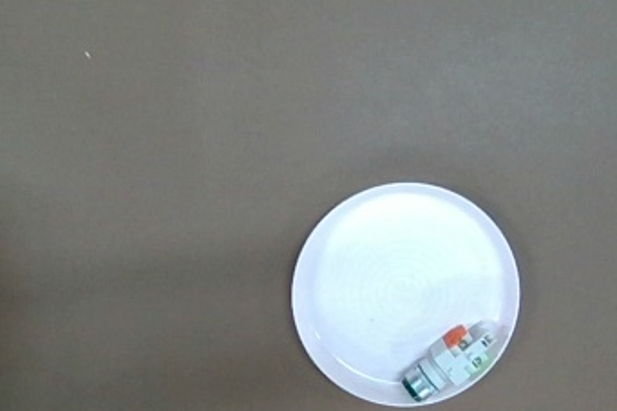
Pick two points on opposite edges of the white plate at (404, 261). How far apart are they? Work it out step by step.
Real span ≈ 18.3 cm
Opposite edges: (292, 295), (518, 295)
Span in pixels = 518 − 292 = 226 px
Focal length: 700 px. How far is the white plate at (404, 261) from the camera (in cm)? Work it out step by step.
Depth = focal length × real span / span in pixels = 700 × 18.3 / 226 = 56.7 cm
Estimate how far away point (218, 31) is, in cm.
55.0
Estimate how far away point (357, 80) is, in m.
0.56
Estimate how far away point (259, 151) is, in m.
0.57
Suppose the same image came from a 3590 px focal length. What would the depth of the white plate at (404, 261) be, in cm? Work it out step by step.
Depth = focal length × real span / span in pixels = 3590 × 18.3 / 226 = 290.7 cm
